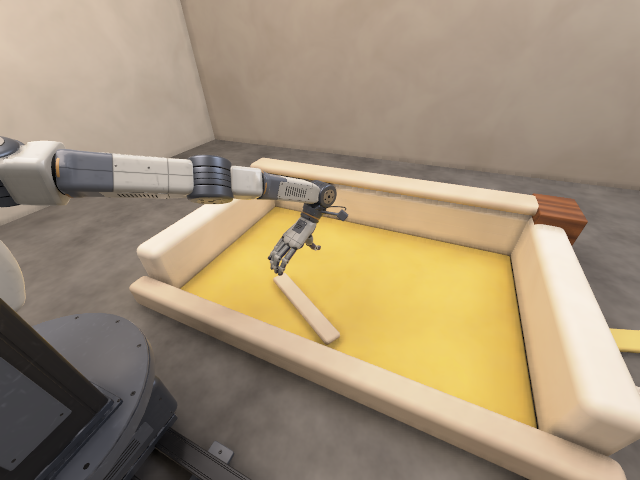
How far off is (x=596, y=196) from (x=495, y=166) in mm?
560

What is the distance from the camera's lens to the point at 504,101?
5.495 feet

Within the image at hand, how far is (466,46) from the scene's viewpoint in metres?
1.608

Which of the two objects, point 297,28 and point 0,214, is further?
point 297,28

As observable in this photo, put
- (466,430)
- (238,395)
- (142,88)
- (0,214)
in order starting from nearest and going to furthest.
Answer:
(466,430)
(238,395)
(0,214)
(142,88)

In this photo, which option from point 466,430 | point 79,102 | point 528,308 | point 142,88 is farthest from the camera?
point 142,88

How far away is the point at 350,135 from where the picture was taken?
2190 mm

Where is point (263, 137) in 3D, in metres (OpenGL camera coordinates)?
(-0.528, 0.958, -2.542)

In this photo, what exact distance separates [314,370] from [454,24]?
1978 millimetres

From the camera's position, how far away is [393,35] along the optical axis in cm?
172.2

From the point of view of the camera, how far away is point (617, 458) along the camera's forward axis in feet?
2.036

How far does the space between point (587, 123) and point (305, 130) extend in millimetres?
1853

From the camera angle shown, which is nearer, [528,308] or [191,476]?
[191,476]

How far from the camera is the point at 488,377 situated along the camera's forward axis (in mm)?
752

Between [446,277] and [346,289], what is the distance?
39.9 cm

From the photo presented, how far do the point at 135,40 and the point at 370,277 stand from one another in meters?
2.344

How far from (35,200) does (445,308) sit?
3.575 ft

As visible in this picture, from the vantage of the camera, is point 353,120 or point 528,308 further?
point 353,120

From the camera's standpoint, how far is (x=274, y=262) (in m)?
0.773

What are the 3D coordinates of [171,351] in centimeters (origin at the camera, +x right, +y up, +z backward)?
(-47.5, -35.7, -87.1)

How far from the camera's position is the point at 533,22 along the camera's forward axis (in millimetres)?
1446

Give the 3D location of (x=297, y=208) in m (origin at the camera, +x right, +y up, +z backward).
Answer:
(-0.125, 0.175, -1.514)

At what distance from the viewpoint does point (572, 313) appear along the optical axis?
680mm
